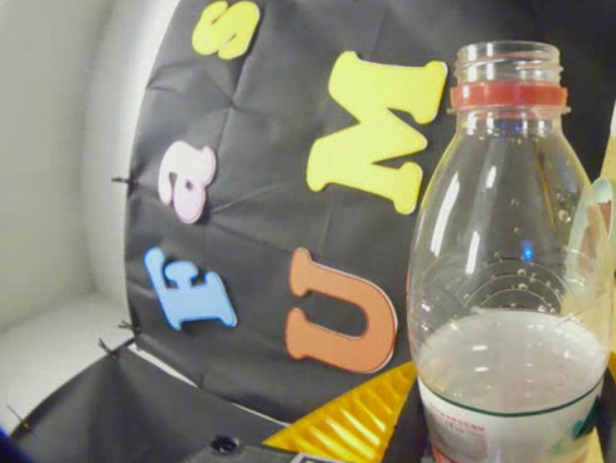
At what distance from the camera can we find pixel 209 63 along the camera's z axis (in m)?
1.156

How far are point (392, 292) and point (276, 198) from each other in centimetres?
38.6

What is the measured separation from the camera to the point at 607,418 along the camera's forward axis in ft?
0.273

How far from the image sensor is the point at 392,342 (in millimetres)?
919

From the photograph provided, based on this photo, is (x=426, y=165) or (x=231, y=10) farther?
(x=231, y=10)

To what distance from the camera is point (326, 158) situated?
94.1 centimetres

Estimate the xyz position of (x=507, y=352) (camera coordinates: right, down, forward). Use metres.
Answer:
(0.046, 0.036, 0.090)

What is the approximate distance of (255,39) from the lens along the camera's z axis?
1053mm

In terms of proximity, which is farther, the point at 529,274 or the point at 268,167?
the point at 268,167

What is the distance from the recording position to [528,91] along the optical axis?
0.083 metres

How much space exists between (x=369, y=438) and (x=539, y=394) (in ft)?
0.158

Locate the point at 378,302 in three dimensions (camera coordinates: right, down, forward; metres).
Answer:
(0.152, 0.181, 0.916)

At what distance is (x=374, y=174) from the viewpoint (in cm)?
87.7

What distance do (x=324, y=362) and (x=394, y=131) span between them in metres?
0.671

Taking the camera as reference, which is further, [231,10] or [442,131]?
[231,10]

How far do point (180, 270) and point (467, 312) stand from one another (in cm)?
129.5

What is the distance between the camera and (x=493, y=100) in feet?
0.288
